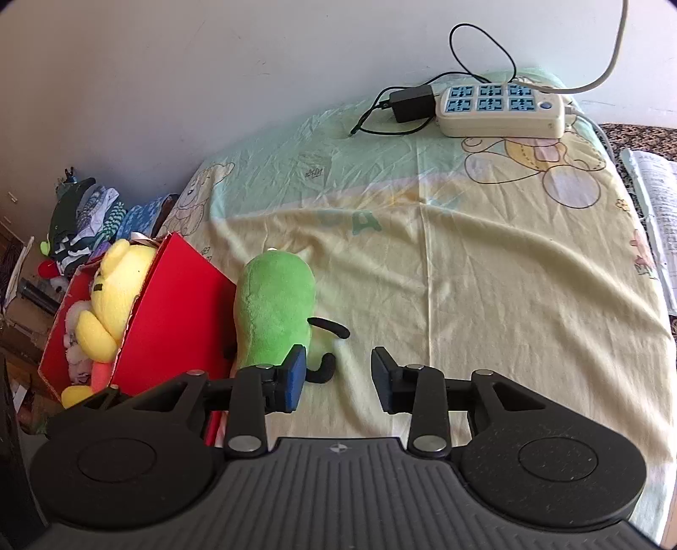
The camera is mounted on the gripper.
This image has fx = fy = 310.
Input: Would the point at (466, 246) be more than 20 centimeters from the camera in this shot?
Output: yes
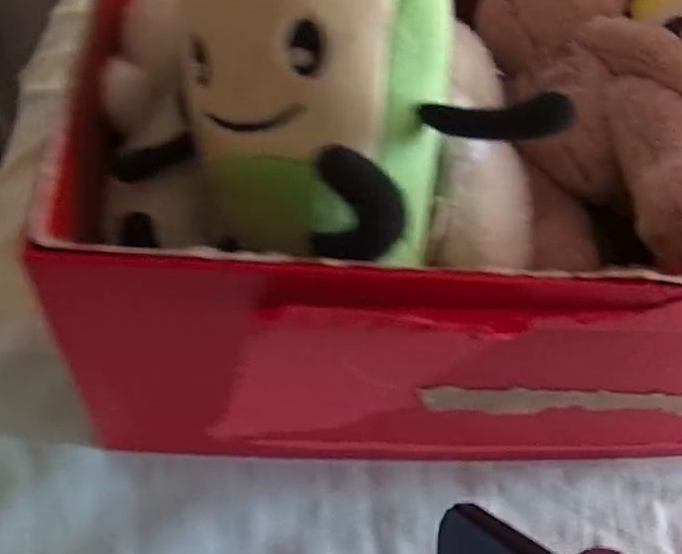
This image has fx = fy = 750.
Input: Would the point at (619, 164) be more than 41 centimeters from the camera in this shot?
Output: no
